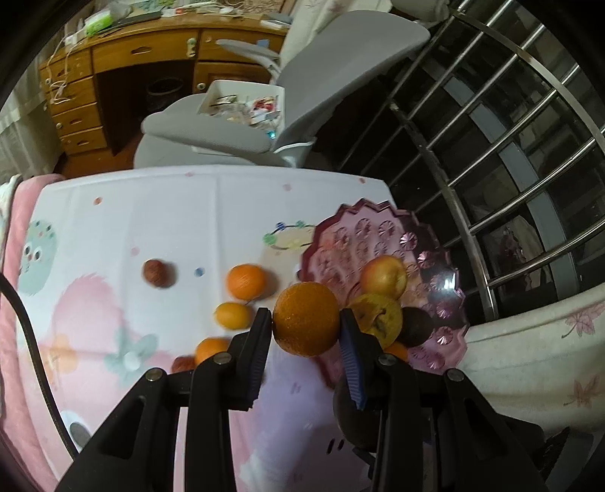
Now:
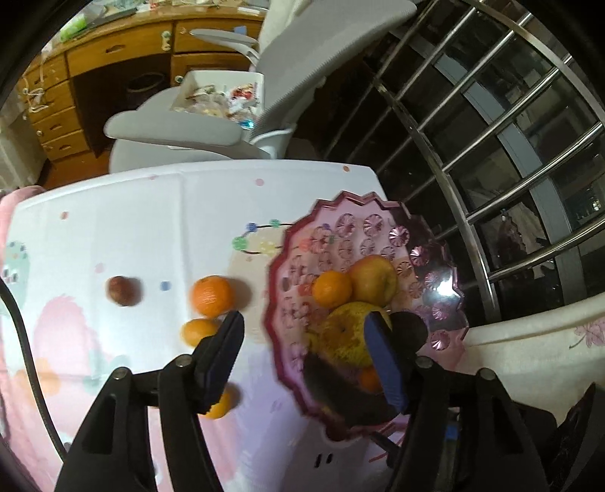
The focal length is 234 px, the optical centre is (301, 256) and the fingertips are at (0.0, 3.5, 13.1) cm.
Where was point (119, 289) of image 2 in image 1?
[154, 271]
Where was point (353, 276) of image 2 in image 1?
[368, 272]
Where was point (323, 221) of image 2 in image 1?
[345, 223]
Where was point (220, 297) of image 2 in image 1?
[254, 282]
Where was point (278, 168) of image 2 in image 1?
[304, 176]
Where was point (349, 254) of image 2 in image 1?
[365, 254]
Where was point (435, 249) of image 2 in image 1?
[440, 254]
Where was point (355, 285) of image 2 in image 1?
[369, 280]
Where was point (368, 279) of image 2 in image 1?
[381, 275]
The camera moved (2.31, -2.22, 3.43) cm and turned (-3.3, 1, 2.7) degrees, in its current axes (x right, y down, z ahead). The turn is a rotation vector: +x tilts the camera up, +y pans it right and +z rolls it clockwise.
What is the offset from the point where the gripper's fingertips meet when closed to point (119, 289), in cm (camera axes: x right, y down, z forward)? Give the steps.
Same point in image 1: (154, 271)
Lens distortion: too large to triangulate
Estimated depth ~ 17.6 cm
Right of the camera ~ -17.9 cm
Down from the camera ~ 3.2 cm
Offset = (right, down, depth) - fingertips = (-17.9, 3.2, 17.6) - (0.0, 3.5, 13.1) = (-17.9, -0.3, 4.5) cm
Between the fingers? no
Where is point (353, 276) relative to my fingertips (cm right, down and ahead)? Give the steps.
Same point in image 1: (368, 272)
Lens distortion: small
Without the rotation = (368, 272) rotated by (3.3, -1, -2.7) degrees = (364, 255)
Disparity in y = 255 - 276 = -21 px
Pixels from centre = 255 - 256 = -1 px
Depth = (focal length * move down - pixels from centre * move ahead) / disparity = (234 * (-2.22) - (-1) * 3.43) / (-21) = (-519.48 - (-3.43)) / (-21) = -516.05 / (-21) = 24.6 cm
Right of the camera = (x - centre x) * depth / focal length = (353 - 301) * 24.6 / 234 = 5.5 cm
Down from the camera = (y - centre y) * depth / focal length = (276 - 256) * 24.6 / 234 = 2.1 cm
Offset = (right, down, depth) - fingertips = (5.5, 2.1, 24.6) - (0.0, 3.5, 13.1) = (5.5, -1.4, 11.5) cm
Between the fingers? no
